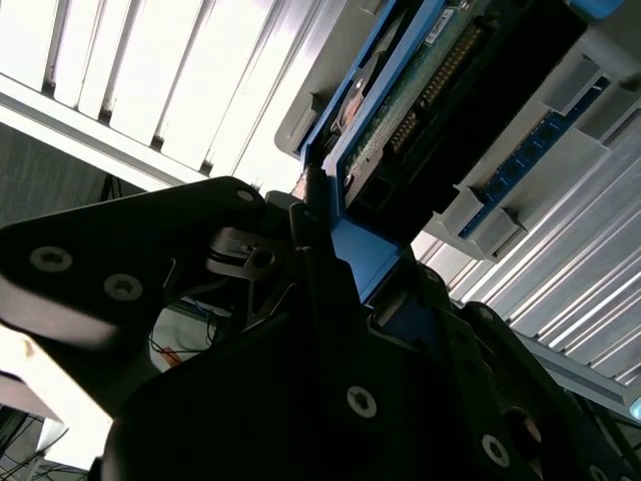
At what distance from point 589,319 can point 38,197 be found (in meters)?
1.409

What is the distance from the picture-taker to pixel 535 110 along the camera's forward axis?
0.273 metres

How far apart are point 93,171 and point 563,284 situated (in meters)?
1.209

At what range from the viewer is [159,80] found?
271mm

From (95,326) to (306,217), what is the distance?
0.203ft

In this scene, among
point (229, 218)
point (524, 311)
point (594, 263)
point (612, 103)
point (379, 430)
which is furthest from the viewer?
point (524, 311)

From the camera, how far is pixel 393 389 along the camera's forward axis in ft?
0.241

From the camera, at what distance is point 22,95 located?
27.7cm

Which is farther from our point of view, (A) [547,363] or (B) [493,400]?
(A) [547,363]

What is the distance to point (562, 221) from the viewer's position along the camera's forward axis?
0.326 m

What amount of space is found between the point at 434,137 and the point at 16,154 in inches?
53.99

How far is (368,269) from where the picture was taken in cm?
13.5

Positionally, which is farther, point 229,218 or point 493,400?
point 229,218

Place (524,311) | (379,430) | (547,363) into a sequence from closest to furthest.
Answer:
(379,430) < (524,311) < (547,363)

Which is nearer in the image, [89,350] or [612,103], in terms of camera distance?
[89,350]

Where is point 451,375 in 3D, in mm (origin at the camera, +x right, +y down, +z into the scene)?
(26, 27, 78)

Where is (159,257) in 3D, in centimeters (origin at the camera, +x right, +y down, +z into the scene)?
(-3.4, 0.4, 8.4)

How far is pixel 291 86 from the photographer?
10.76 inches

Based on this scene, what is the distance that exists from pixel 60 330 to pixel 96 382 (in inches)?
0.42

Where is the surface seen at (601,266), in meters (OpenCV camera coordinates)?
(0.251, 0.025, 0.349)

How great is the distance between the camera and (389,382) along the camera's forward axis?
0.074 metres

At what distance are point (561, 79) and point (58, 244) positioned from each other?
0.301 m

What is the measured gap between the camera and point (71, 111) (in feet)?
0.927
